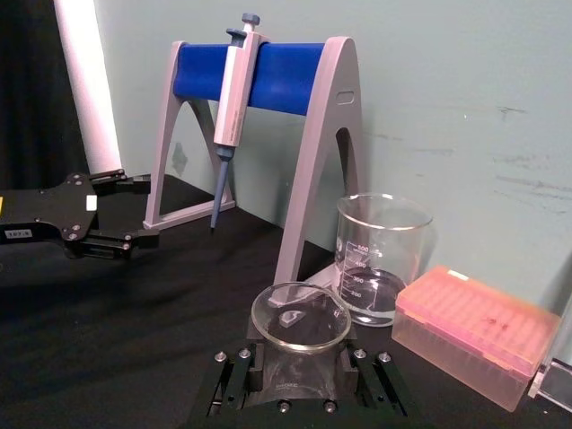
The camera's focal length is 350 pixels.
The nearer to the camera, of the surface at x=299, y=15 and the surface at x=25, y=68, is the surface at x=299, y=15.
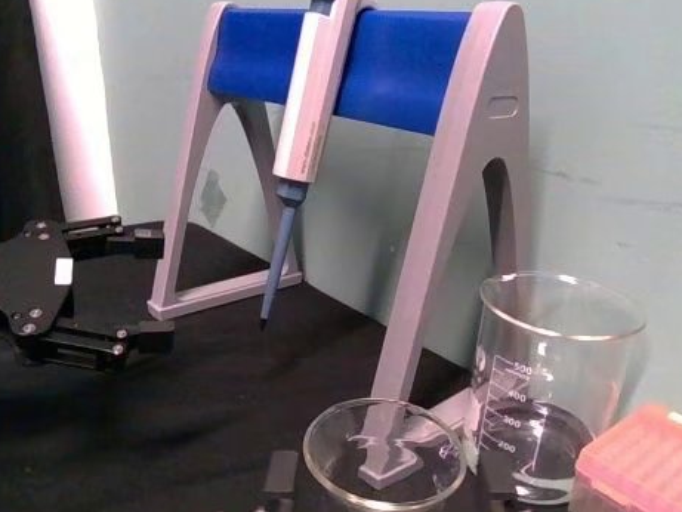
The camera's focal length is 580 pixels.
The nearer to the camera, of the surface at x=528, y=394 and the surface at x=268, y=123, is the surface at x=528, y=394.
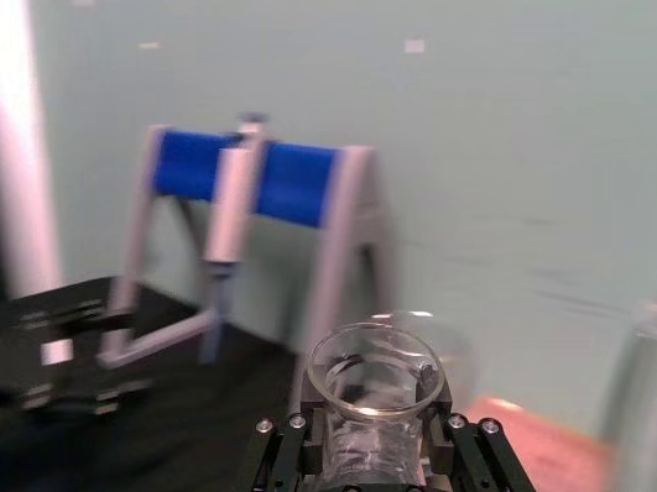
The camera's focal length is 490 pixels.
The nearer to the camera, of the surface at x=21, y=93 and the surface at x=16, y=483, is the surface at x=16, y=483.
